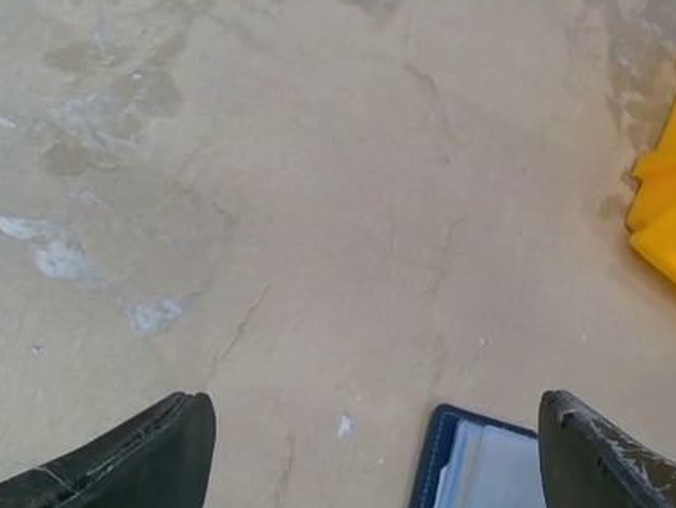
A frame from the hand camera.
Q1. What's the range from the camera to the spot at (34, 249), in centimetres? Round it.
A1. approximately 26cm

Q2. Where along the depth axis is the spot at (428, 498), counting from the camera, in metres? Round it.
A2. approximately 0.30m

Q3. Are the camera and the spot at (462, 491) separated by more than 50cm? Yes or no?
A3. no

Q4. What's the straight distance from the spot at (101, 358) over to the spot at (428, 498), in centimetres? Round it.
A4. approximately 14cm

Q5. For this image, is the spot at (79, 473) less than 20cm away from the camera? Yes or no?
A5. yes

